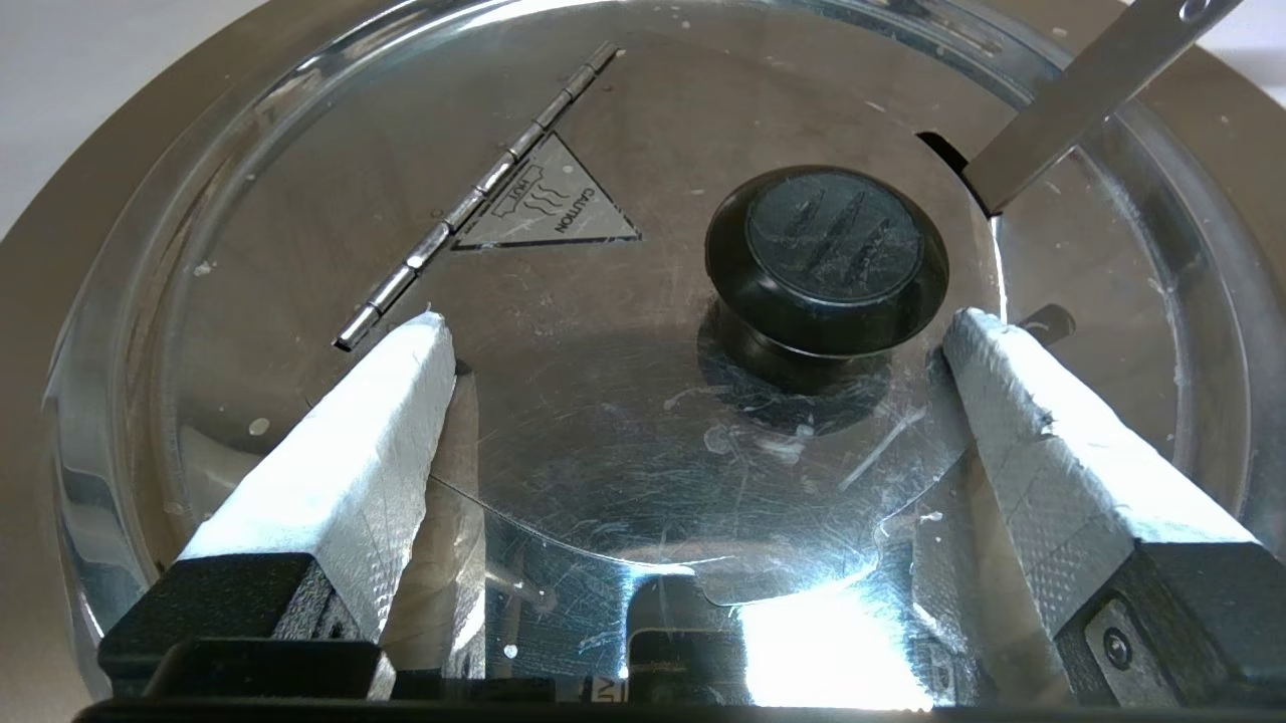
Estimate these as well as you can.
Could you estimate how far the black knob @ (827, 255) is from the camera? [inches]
It's 4.5 inches away.

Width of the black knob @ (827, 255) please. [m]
roughly 0.043 meters

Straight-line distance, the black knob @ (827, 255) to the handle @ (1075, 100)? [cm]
It comes to 7.5 centimeters.

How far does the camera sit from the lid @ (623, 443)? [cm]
That's 12.3 centimeters.

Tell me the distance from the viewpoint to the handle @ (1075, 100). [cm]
Approximately 13.8 centimeters.

